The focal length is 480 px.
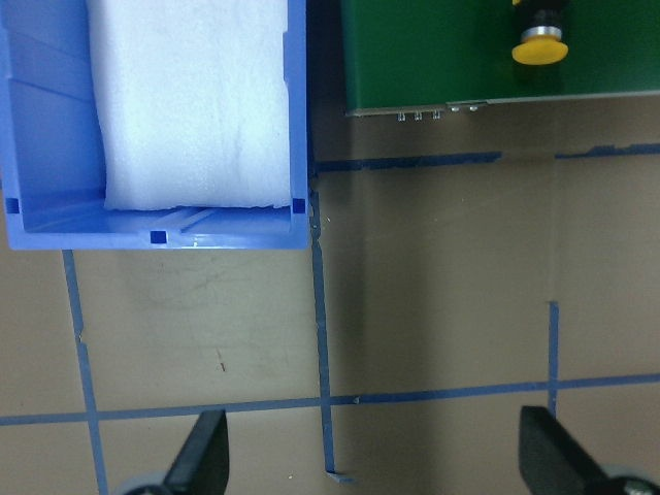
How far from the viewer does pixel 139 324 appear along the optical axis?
47.8cm

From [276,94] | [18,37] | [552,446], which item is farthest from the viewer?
[276,94]

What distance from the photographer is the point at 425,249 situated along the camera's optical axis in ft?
1.568

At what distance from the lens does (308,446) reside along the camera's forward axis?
506 millimetres

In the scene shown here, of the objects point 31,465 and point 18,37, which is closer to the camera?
point 18,37

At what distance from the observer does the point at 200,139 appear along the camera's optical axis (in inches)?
16.53

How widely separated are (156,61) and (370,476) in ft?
1.512

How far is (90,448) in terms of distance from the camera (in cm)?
49.7

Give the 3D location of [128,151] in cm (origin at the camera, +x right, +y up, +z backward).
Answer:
(-17.9, 8.6, -41.8)

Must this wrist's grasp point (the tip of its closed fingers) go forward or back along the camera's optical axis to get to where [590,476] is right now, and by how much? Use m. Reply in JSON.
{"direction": "back", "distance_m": 0.051}

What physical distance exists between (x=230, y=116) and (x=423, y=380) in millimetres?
323

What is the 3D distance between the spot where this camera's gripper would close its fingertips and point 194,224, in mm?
249

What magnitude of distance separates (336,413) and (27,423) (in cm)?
31.9

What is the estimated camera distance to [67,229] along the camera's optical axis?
0.340 meters

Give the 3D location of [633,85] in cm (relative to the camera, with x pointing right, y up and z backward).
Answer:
(24.8, 13.6, -39.2)

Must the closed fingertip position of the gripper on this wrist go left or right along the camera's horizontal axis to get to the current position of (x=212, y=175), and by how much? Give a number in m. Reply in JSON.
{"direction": "left", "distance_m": 0.119}

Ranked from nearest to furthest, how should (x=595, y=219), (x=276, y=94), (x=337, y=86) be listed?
(x=276, y=94) < (x=337, y=86) < (x=595, y=219)

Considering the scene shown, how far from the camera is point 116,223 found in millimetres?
370

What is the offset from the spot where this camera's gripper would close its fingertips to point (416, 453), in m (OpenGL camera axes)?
(0.077, -0.161, -0.352)

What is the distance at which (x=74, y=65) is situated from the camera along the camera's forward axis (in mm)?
378

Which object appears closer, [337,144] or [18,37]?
[18,37]

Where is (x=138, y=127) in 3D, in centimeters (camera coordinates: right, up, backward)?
(-16.9, 10.6, -41.5)

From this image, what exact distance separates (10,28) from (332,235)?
0.295 metres

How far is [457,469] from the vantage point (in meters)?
0.517

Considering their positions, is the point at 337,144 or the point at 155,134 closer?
the point at 155,134

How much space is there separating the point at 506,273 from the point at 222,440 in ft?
1.328

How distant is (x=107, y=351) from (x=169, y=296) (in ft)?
0.281
